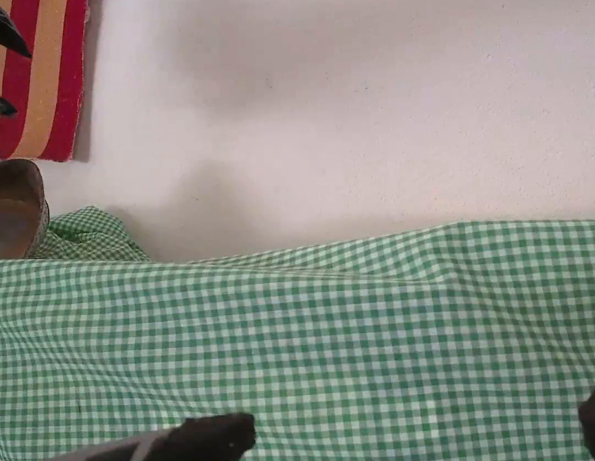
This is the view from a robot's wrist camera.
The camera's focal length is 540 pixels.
<question>From where the camera sits, does the point at (402, 383) lie nearer than the point at (508, 62)?
[a] Yes [b] No</question>
<answer>a</answer>
<question>Please compare the point at (103, 89) and the point at (494, 315) and say which is nearer to the camera.
[a] the point at (494, 315) [b] the point at (103, 89)</question>
<answer>a</answer>
<question>Find the distance between the point at (113, 381) and the camera.
[a] 266 millimetres [b] 130 millimetres [c] 186 millimetres [d] 380 millimetres</question>
<answer>a</answer>
<question>Between the point at (457, 283) and the point at (128, 188), how much farther out is the latter?
[a] 942 millimetres [b] 461 millimetres [c] 3928 millimetres [d] 1924 millimetres</question>
<answer>b</answer>
